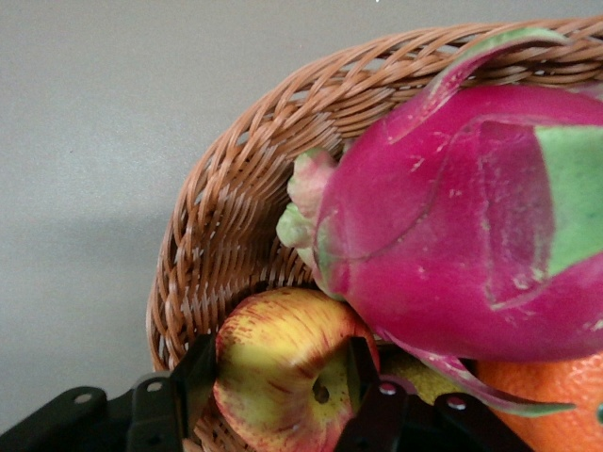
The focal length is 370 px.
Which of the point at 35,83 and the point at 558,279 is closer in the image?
the point at 558,279

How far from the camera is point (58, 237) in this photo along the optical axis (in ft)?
0.758

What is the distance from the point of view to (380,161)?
4.35 inches

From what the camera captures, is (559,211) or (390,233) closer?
(559,211)

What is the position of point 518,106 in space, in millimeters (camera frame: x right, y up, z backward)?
(58, 33, -97)

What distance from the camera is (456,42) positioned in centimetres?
13.3

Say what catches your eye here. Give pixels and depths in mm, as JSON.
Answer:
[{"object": "apple", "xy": [284, 378], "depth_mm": 137}, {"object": "wicker basket", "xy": [218, 217], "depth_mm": 158}]

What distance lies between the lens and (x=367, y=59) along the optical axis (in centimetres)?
13.6

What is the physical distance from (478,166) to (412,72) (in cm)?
6.0

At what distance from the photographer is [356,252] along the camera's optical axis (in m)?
0.115

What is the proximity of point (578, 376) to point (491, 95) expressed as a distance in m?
0.098

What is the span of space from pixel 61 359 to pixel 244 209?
18.3 centimetres

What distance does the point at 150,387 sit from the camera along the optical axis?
0.114 metres

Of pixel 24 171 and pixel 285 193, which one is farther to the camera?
pixel 24 171

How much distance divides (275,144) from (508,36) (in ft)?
0.289

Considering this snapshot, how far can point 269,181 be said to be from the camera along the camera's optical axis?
0.164 meters

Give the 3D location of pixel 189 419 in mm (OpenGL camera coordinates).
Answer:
(-39, -64, -123)

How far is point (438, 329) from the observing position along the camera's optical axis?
0.350 ft
